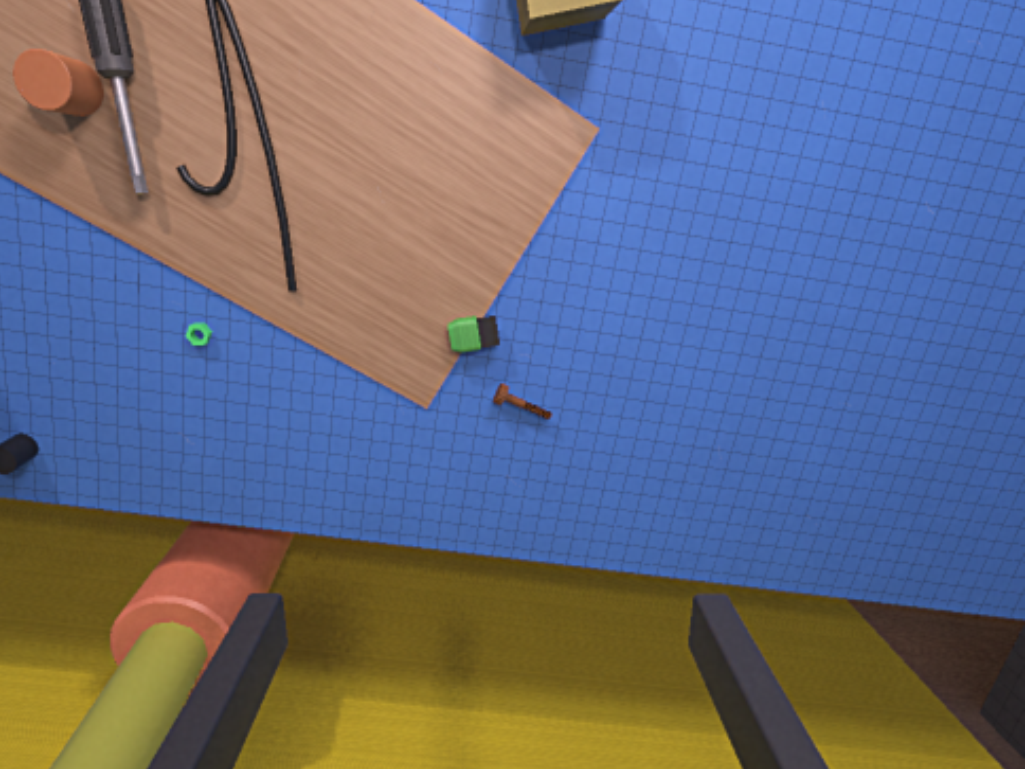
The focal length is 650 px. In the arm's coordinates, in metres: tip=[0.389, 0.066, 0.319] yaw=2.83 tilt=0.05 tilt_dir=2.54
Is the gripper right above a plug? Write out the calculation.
Plug: pixel (473, 333)
Going straight down, the gripper lands at: (465, 321)
Gap right in the image ≈ 0.005 m
Gap up in the image ≈ -0.007 m
Image right, in the arm's axes = (cos(yaw), sin(yaw)) = (cos(2.83), sin(2.83)) = (-0.952, 0.307)
Image up, in the arm's axes = (-sin(yaw), cos(yaw)) = (-0.307, -0.952)
Move = gap right * image right + gap up * image up = 0.005 * (-0.952, 0.307) + (-0.007) * (-0.307, -0.952) = (-0.003, 0.008) m
Goal = tip + move = (0.389, 0.066) + (-0.003, 0.008) = (0.386, 0.074) m
Distance to move = sqrt((-0.003)^2 + 0.008^2) = 0.009 m
Lined up (within 0.02 m)? 0.009 < 0.02, so yes
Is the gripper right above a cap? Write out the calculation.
Cap: pixel (11, 454)
Going straight down, the gripper lands at: (465, 321)
Gap right in the image ≈ -0.289 m
Gap up in the image ≈ -0.081 m
Image right, in the arm's axes = (cos(yaw), sin(yaw)) = (cos(2.83), sin(2.83)) = (-0.952, 0.307)
Image up, in the arm's axes = (-sin(yaw), cos(yaw)) = (-0.307, -0.952)
Move = gap right * image right + gap up * image up = -0.289 * (-0.952, 0.307) + (-0.081) * (-0.307, -0.952) = (0.300, -0.012) m
Goal = tip + move = (0.389, 0.066) + (0.300, -0.012) = (0.689, 0.054) m
Distance to move = sqrt(0.300^2 + (-0.012)^2) = 0.300 m
Lined up (within 0.02 m)? 0.300 >= 0.02, so no
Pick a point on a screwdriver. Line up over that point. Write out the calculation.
Screwdriver: pixel (115, 68)
Going straight down, the gripper lands at: (465, 321)
Gap right in the image ≈ -0.186 m
Gap up in the image ≈ 0.141 m
Image right, in the arm's axes = (cos(yaw), sin(yaw)) = (cos(2.83), sin(2.83)) = (-0.952, 0.307)
Image up, in the arm's axes = (-sin(yaw), cos(yaw)) = (-0.307, -0.952)
Move = gap right * image right + gap up * image up = -0.186 * (-0.952, 0.307) + 0.141 * (-0.307, -0.952) = (0.134, -0.191) m
Goal = tip + move = (0.389, 0.066) + (0.134, -0.191) = (0.523, -0.125) m
Distance to move = sqrt(0.134^2 + (-0.191)^2) = 0.233 m
Lined up before the move (within 0.02 m)? 0.233 >= 0.02, so no
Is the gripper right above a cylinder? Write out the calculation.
Cylinder: pixel (58, 83)
Going straight down, the gripper lands at: (465, 321)
Gap right in the image ≈ -0.210 m
Gap up in the image ≈ 0.132 m
Image right, in the arm's axes = (cos(yaw), sin(yaw)) = (cos(2.83), sin(2.83)) = (-0.952, 0.307)
Image up, in the arm's axes = (-sin(yaw), cos(yaw)) = (-0.307, -0.952)
Move = gap right * image right + gap up * image up = -0.210 * (-0.952, 0.307) + 0.132 * (-0.307, -0.952) = (0.159, -0.190) m
Goal = tip + move = (0.389, 0.066) + (0.159, -0.190) = (0.548, -0.124) m
Distance to move = sqrt(0.159^2 + (-0.190)^2) = 0.248 m
Lined up (within 0.02 m)? 0.248 >= 0.02, so no
